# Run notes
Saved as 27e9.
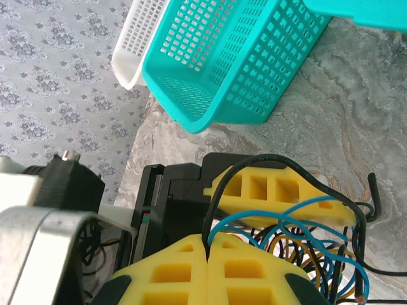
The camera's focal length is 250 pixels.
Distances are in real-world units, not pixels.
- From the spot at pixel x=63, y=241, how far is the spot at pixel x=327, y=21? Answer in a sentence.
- The distance of the spot at pixel x=63, y=241 from the spot at pixel x=327, y=21 is about 31.7 cm.
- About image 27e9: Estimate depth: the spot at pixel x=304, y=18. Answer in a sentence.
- The spot at pixel x=304, y=18 is at a depth of 24.6 cm.
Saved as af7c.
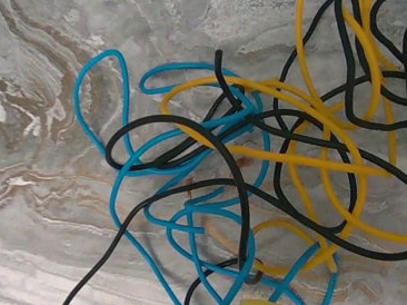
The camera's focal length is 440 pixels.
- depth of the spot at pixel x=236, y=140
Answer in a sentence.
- The estimated depth of the spot at pixel x=236, y=140 from the camera is 15.2 cm.
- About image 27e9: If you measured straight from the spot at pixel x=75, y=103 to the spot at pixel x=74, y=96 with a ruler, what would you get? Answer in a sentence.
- The direct distance between the spot at pixel x=75, y=103 and the spot at pixel x=74, y=96 works out to 1.8 cm.
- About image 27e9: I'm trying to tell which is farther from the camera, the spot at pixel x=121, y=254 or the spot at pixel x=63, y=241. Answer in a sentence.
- For the spot at pixel x=121, y=254 versus the spot at pixel x=63, y=241, the deeper object is the spot at pixel x=121, y=254.
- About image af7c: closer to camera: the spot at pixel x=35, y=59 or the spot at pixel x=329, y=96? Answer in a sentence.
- Depth-wise, of the spot at pixel x=35, y=59 and the spot at pixel x=329, y=96, the nearer is the spot at pixel x=329, y=96.
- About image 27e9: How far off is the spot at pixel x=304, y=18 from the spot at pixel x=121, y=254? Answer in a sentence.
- In the real scene, the spot at pixel x=121, y=254 and the spot at pixel x=304, y=18 are separated by 26.5 cm, point to point.
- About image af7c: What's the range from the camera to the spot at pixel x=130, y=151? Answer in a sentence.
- The camera sees the spot at pixel x=130, y=151 at a depth of 15.9 cm.
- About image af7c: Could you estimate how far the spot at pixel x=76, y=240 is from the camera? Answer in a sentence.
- In camera coordinates, the spot at pixel x=76, y=240 has a depth of 16.3 cm.
